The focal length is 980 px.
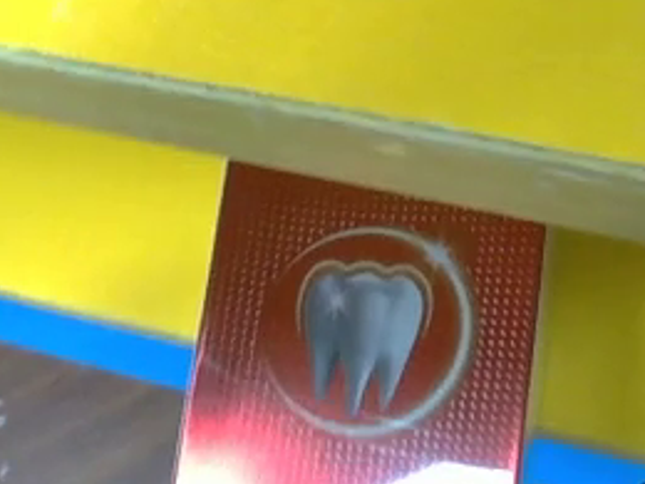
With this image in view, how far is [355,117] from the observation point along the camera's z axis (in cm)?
6.7

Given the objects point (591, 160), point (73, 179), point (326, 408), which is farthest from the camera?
point (73, 179)

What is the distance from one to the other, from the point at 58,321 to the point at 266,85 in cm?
31.0

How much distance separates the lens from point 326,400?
15.4 centimetres

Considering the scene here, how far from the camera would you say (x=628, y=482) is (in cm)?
29.9

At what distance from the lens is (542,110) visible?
6.5 cm

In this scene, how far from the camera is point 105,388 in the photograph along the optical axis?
0.361 metres

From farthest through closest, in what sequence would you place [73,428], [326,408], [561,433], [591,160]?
[73,428]
[561,433]
[326,408]
[591,160]

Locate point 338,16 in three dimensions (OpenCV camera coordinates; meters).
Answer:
(0.001, -0.015, 0.069)

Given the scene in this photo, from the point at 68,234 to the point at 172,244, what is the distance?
0.025 meters

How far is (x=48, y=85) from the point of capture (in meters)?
0.076

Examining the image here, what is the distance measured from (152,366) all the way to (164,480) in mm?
41

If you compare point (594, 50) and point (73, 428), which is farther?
point (73, 428)

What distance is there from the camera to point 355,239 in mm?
161

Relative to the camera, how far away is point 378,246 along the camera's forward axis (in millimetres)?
160

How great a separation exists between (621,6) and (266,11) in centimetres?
2.4

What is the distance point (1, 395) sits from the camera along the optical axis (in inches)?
14.57

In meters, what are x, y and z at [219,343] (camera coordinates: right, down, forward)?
(-0.017, 0.017, 0.161)

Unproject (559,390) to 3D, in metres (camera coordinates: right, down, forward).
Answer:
(0.045, 0.028, 0.184)

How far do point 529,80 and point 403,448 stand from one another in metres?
0.094

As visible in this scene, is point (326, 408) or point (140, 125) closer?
point (140, 125)

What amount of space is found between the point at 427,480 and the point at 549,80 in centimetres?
9.4
